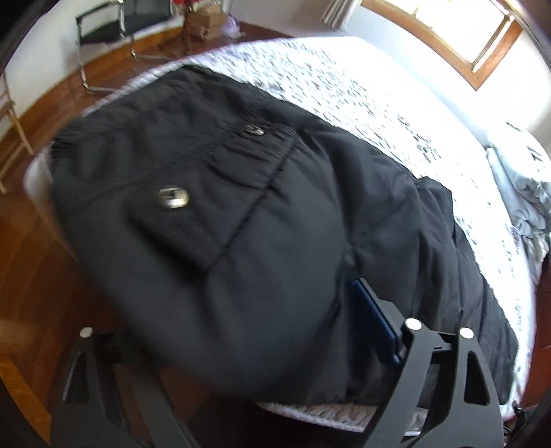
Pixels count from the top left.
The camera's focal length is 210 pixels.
Q: Guess how far pixel <273, 60> is from the lens. (in centimetres)
A: 32.2 centimeters
Q: Guess how far pixel <158, 67> is from the lens. (in centimetres)
A: 23.1 centimeters
Q: Guess how far pixel <296, 93> is from the lens. (in centimetres)
A: 26.4 centimeters
Q: Guess how far pixel <419, 167> is from the lens. (in centimetres)
A: 28.8 centimeters
Q: Guess how far pixel <407, 156> is from the lens. (in centimetres)
A: 28.9 centimeters
Q: Guess how far pixel <249, 70> is from the lens. (in centimetres)
A: 27.2 centimeters
Q: distance camera pixel <374, 86>
(in centimetres)
A: 45.0 centimeters
